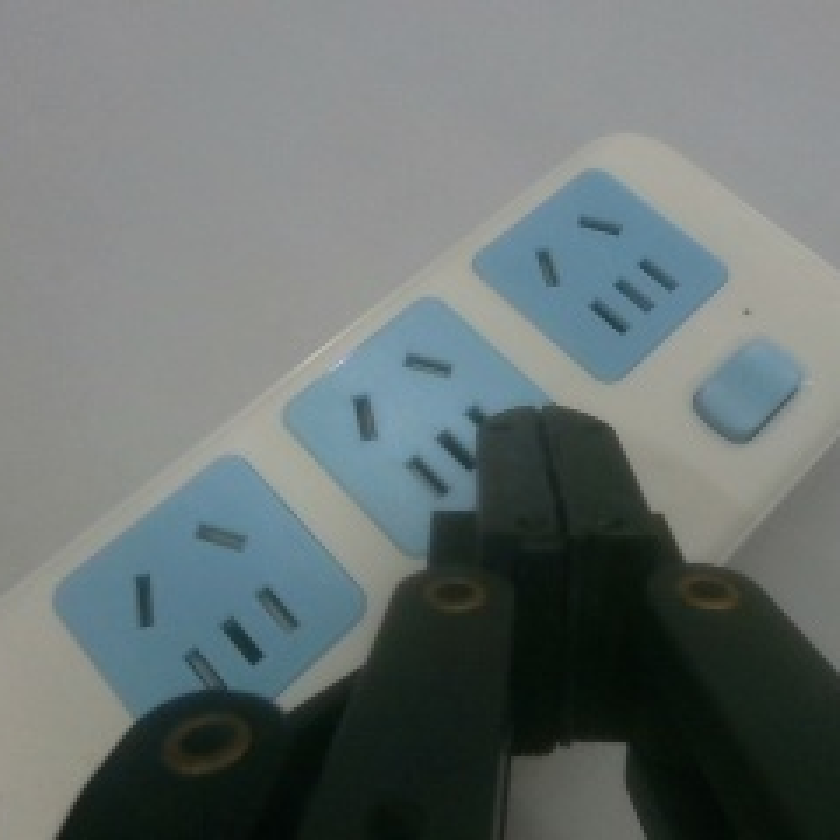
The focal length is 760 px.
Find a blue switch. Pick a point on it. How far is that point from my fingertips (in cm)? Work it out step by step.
Where the fingertips would meet: pixel (531, 464), depth: about 11.2 cm
Blue switch: pixel (747, 386), depth: about 12.5 cm
Ahead = object depth - fingertip depth = 12.5 - 11.2 = 1.3 cm
Right of the fingertips: about 3.6 cm
Down from the fingertips: about -1.2 cm
Total distance = sqrt(ahead^2 + right^2 + down^2) = sqrt(1.3^2 + 3.6^2 + (-1.2)^2) = 4.0 cm
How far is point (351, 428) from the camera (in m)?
0.122
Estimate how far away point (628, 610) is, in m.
0.077
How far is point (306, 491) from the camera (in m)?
0.117
